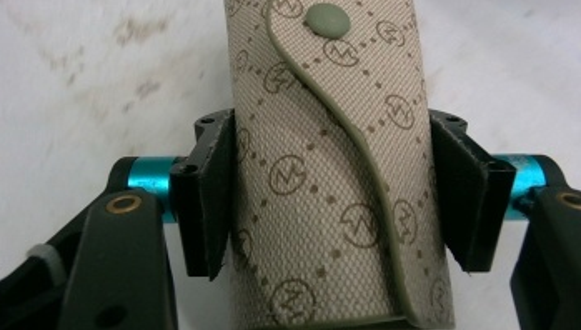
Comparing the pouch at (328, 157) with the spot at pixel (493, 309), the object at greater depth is the spot at pixel (493, 309).
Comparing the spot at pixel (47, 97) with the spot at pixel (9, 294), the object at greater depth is the spot at pixel (47, 97).
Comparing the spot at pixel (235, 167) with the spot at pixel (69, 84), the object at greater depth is the spot at pixel (69, 84).
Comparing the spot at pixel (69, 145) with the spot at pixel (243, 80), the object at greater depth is the spot at pixel (69, 145).
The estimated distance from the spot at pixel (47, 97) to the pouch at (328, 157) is 11.9 centimetres.
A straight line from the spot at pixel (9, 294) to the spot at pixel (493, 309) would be 11.6 centimetres long.
